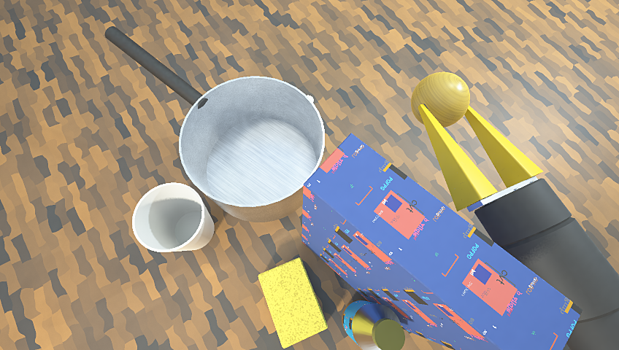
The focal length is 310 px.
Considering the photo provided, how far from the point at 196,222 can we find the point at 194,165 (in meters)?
0.096

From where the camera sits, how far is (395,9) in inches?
26.25

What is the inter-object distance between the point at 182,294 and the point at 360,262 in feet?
1.023

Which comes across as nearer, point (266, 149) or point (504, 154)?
point (504, 154)

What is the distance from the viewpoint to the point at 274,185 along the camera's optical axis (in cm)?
51.9

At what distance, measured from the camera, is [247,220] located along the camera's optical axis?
494 millimetres

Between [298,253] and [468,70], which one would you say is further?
[468,70]

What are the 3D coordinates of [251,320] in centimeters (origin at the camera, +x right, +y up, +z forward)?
(-8.5, -21.3, 45.1)

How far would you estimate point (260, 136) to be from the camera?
54.9cm

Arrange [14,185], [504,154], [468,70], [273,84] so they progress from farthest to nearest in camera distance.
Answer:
[468,70], [14,185], [273,84], [504,154]

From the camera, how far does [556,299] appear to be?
19.4 centimetres

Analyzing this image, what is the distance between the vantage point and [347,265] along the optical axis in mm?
348

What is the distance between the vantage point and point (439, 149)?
1.087 ft

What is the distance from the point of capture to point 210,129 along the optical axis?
50.6cm

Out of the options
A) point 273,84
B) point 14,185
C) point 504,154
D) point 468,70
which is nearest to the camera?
point 504,154

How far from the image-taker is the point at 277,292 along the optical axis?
43.0 cm

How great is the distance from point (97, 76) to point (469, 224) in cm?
67.4

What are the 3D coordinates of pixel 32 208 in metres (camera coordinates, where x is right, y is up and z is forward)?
(-0.447, -0.054, 0.499)

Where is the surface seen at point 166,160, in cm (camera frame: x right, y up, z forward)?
(-24.7, 2.5, 53.3)

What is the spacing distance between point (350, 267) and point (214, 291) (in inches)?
9.19

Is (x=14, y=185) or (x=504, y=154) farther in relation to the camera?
(x=14, y=185)

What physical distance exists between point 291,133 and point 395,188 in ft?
1.177

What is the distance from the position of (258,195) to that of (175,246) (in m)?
0.144
